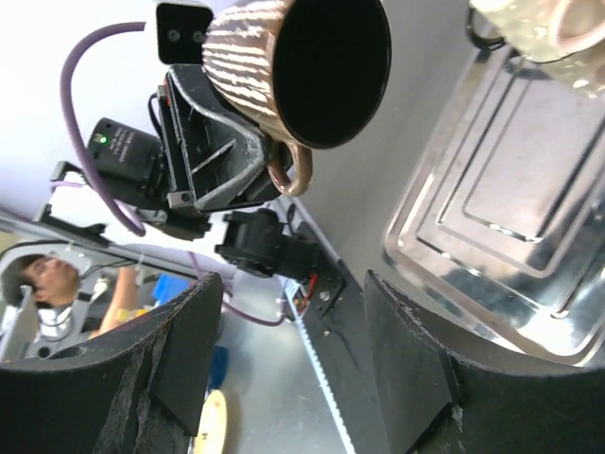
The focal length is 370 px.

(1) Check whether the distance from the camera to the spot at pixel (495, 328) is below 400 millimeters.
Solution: Yes
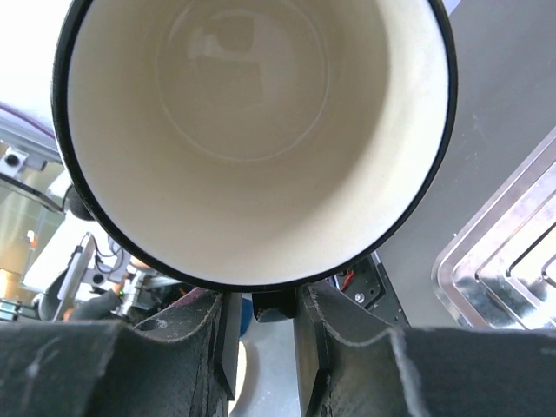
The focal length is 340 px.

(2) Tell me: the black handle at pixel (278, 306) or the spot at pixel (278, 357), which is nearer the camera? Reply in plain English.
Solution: Comparing how far the black handle at pixel (278, 306) and the spot at pixel (278, 357) are from the camera, the nearer is the black handle at pixel (278, 306).
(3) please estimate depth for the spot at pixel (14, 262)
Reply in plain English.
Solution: In camera coordinates, the spot at pixel (14, 262) has a depth of 3491 millimeters.
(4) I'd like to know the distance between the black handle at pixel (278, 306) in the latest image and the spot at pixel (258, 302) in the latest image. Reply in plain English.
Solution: The spot at pixel (258, 302) in the latest image lies at a distance from the black handle at pixel (278, 306) in the latest image of about 7 millimeters.
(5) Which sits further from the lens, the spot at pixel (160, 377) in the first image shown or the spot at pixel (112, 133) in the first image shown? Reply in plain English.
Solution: Between the spot at pixel (112, 133) in the first image shown and the spot at pixel (160, 377) in the first image shown, the greater distance from the camera belongs to the spot at pixel (112, 133) in the first image shown.
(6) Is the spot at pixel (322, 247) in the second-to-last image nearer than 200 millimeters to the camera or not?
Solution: No
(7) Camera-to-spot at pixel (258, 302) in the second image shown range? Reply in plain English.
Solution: The distance from the camera to the spot at pixel (258, 302) in the second image shown is 121 millimeters.
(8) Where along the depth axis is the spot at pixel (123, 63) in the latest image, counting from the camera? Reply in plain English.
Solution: Relative to the camera, the spot at pixel (123, 63) in the latest image sits at a depth of 97 millimeters.
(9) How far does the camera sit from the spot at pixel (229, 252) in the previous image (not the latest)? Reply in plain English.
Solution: The spot at pixel (229, 252) in the previous image (not the latest) lies at roughly 497 millimeters from the camera.
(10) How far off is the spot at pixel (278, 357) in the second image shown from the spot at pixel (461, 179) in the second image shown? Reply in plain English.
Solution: distance from the spot at pixel (461, 179) in the second image shown to the spot at pixel (278, 357) in the second image shown is roughly 433 millimeters
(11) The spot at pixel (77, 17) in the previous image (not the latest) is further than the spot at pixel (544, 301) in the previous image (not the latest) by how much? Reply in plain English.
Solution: Along the optical axis, the spot at pixel (77, 17) in the previous image (not the latest) lies beyond the spot at pixel (544, 301) in the previous image (not the latest) by 321 millimeters.
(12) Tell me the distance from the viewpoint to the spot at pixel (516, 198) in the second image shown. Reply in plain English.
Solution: Seen from the camera, the spot at pixel (516, 198) in the second image shown lies at a depth of 348 millimeters.
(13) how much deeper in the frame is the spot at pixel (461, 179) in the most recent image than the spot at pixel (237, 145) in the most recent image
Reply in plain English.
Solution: Behind the spot at pixel (237, 145) in the most recent image, at a greater camera distance, sits the spot at pixel (461, 179) in the most recent image, by 289 millimeters.
